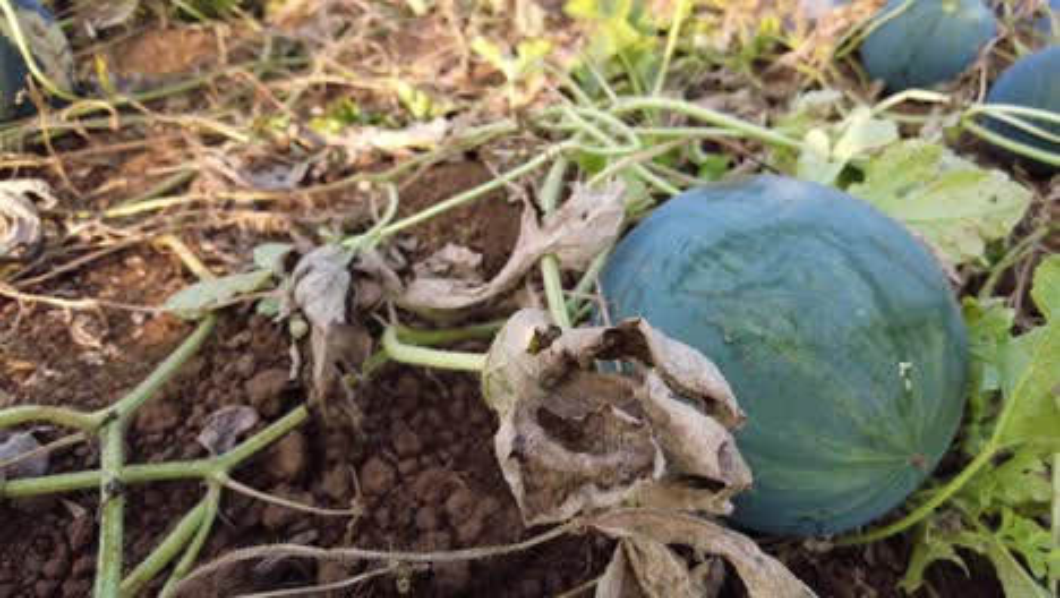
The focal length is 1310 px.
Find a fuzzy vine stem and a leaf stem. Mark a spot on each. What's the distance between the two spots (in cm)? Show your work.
Fuzzy vine stem: pixel (707, 118), depth ~ 98.1 cm
Leaf stem: pixel (476, 191), depth ~ 95.5 cm
Gap across the image ~ 18.0 cm
Depth gap = 98.1 - 95.5 = 2.6 cm
Distance = sqrt(gap across the image**2 + depth gap**2) = sqrt(18.0**2 + 2.6**2) = 18.2 cm
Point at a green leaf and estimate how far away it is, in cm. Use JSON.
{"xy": [943, 198], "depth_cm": 88.3}
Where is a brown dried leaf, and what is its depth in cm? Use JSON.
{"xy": [610, 420], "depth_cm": 66.8}
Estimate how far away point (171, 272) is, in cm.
101.8
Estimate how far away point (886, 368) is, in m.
0.736
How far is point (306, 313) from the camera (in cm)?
82.6
